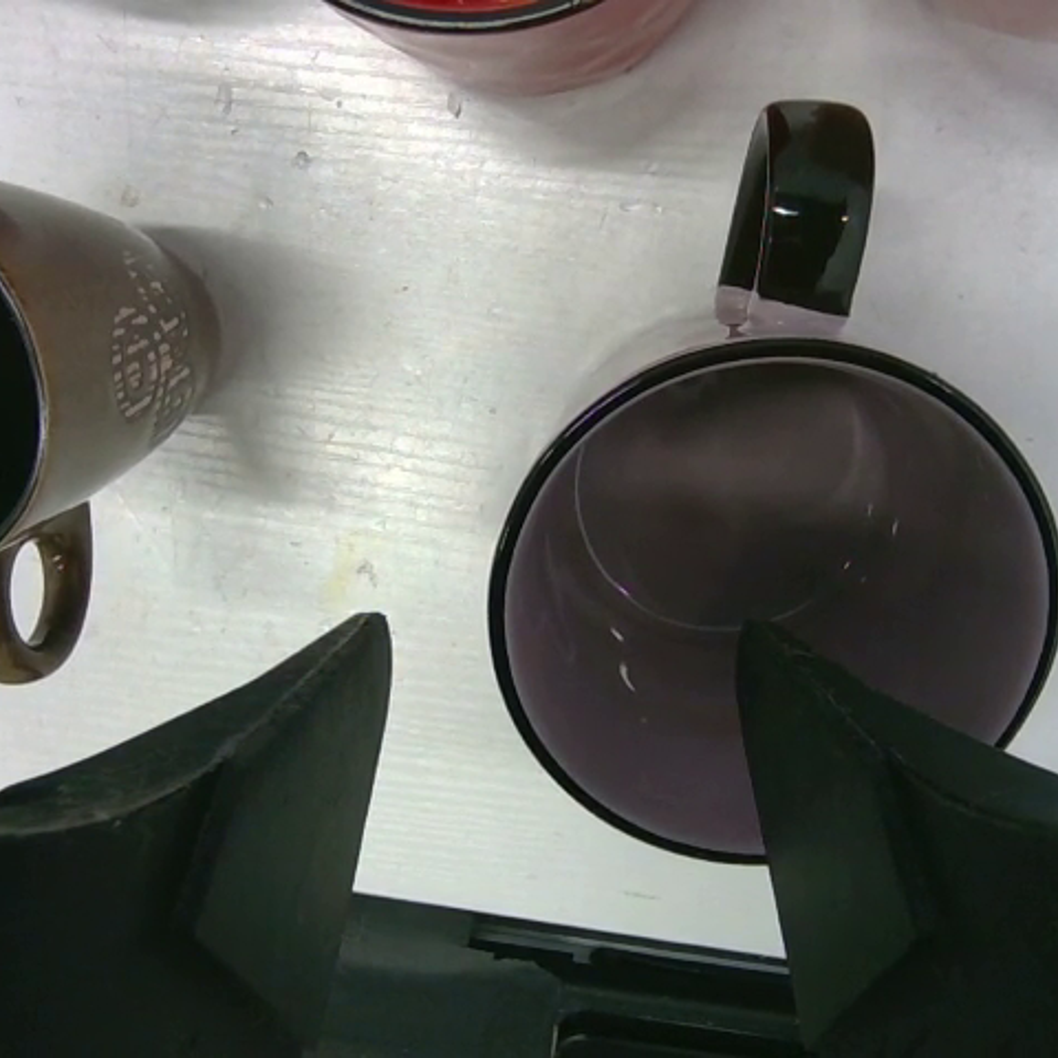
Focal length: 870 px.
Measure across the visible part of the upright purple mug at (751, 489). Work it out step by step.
Actual size ≈ 7.5 cm
Edges: (491, 613), (954, 393)
Size in the image = √((954 − 491)² + (613 − 393)²) = 513 px
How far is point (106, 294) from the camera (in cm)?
14.9
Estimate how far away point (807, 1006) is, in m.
0.107
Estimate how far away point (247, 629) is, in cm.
23.7
